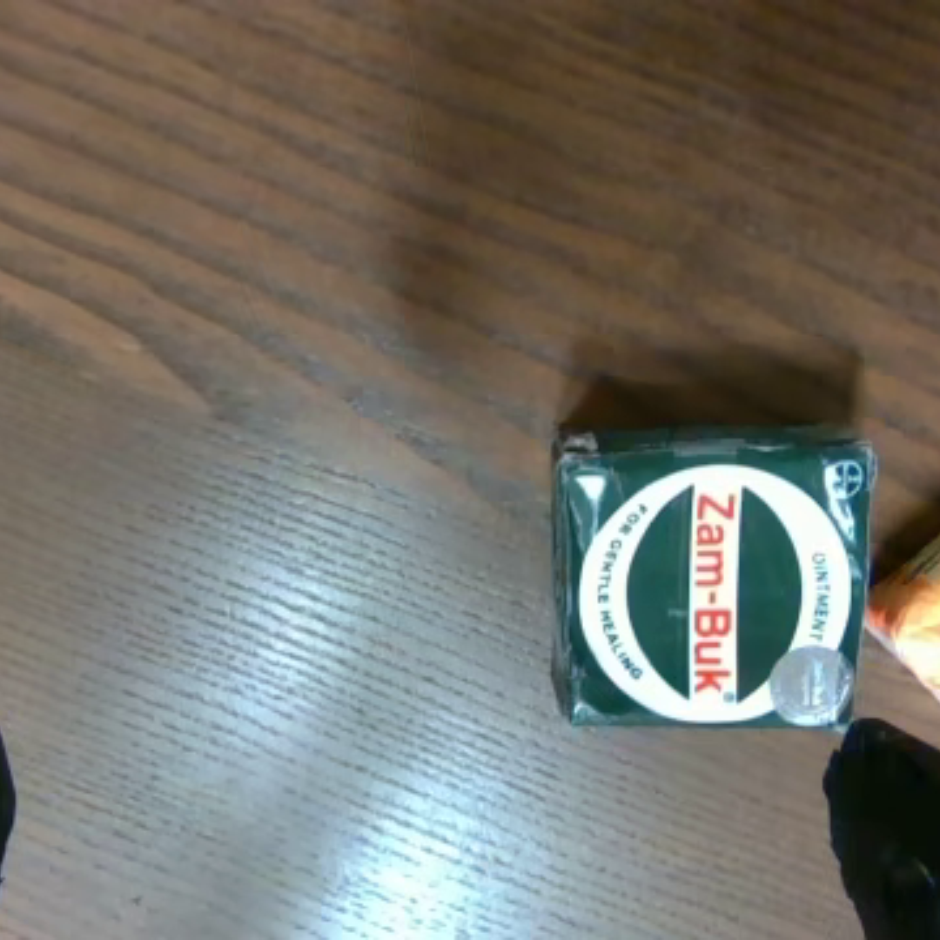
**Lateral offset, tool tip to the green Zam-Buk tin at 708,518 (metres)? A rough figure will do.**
Something like 0.06 metres right.

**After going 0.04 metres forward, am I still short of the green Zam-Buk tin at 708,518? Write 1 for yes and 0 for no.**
1

